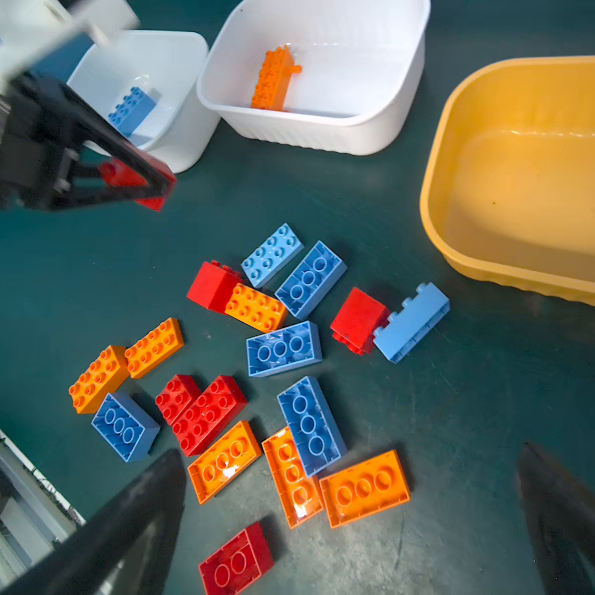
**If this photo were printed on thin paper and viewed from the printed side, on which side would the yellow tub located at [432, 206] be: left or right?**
right

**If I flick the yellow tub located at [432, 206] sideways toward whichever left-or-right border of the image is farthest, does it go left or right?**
left

